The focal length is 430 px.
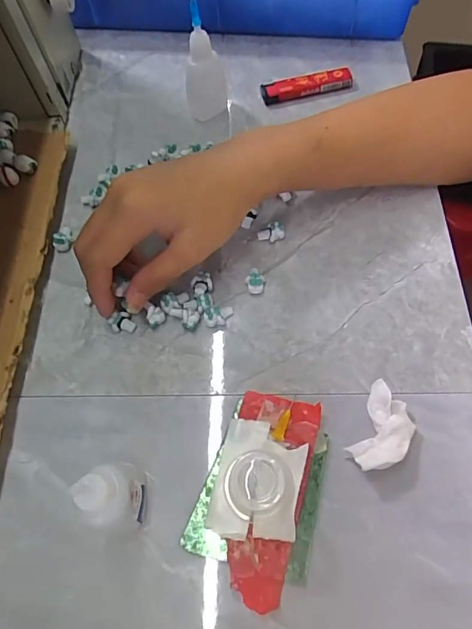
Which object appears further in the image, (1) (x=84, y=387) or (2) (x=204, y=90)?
(2) (x=204, y=90)

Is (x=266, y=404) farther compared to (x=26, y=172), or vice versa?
(x=26, y=172)

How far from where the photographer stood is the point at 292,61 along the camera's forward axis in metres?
0.417

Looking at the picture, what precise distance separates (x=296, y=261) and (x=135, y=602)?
0.227 m

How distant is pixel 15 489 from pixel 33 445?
0.025 m

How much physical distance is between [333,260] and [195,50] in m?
0.190

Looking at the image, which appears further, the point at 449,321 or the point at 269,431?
the point at 449,321

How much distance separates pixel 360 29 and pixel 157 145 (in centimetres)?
21.8

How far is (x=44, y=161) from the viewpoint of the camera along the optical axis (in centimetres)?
34.3

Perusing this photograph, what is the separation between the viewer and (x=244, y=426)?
0.837 feet

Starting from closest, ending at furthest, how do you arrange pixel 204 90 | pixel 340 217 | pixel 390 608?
pixel 390 608 → pixel 340 217 → pixel 204 90

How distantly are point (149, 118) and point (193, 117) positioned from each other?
3.9cm

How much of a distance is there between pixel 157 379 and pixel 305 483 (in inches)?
4.30

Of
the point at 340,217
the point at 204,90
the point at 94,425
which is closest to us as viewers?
the point at 94,425

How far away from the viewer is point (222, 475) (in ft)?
0.811

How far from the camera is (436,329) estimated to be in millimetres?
280

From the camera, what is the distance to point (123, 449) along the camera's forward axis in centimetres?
26.0

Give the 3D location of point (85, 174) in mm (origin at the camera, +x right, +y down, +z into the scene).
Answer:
(-124, -116, 358)

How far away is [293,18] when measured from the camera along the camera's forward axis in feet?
1.299

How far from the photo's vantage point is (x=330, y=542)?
23.2cm

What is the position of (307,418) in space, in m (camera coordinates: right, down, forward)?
(0.043, 0.062, 0.258)

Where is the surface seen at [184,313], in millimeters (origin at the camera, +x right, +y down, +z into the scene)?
(-34, -1, 283)

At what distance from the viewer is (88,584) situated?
0.757ft
